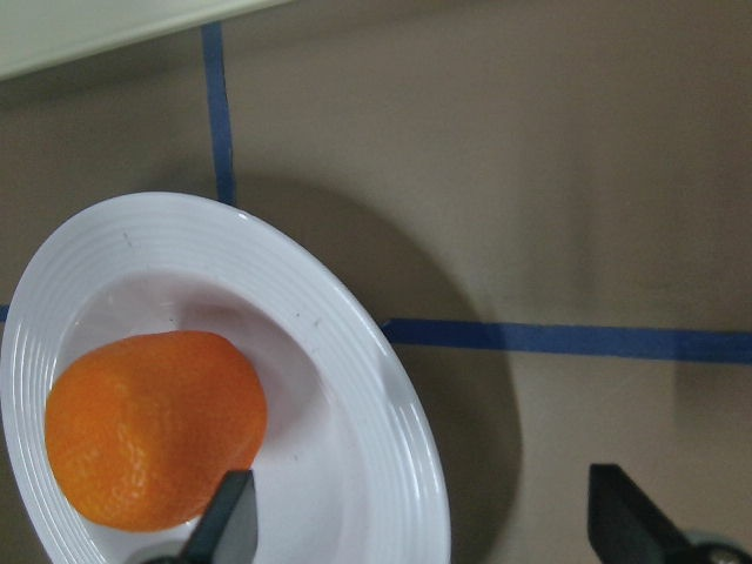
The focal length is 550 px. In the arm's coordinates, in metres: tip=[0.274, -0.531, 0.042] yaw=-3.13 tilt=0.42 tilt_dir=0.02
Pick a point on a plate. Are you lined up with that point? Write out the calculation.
Plate: pixel (388, 388)
Spot straight below the gripper: (432, 460)
Error right in the picture ≈ -0.013 m
Error up in the picture ≈ 0.022 m
Picture right, in the arm's axes = (cos(yaw), sin(yaw)) = (cos(-3.13), sin(-3.13)) = (-1.000, -0.012)
Picture up, in the arm's axes = (-sin(yaw), cos(yaw)) = (0.012, -1.000)
Move = error right * picture right + error up * picture up = -0.013 * (-1.000, -0.012) + 0.022 * (0.012, -1.000) = (0.013, -0.022) m
Target = tip + move = (0.274, -0.531) + (0.013, -0.022) = (0.287, -0.553) m
Distance to move = sqrt(0.013^2 + (-0.022)^2) = 0.026 m
Lined up (within 0.02 m)? 0.026 >= 0.02, so no
